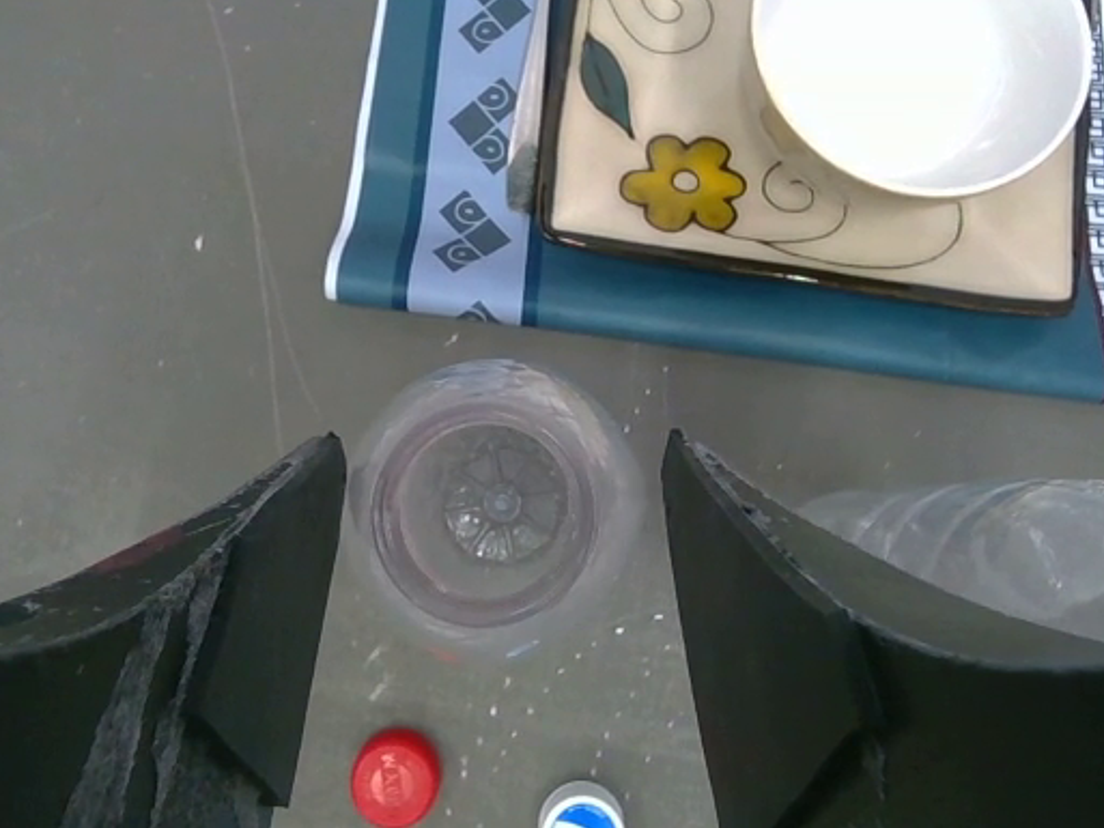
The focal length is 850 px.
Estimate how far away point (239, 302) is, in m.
0.343
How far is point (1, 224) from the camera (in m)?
0.350
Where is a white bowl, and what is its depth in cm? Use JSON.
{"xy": [920, 31], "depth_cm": 30.8}
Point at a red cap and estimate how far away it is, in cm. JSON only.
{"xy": [399, 764], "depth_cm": 29.8}
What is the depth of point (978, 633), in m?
0.071
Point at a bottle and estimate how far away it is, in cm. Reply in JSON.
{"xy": [1096, 560], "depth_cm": 15.5}
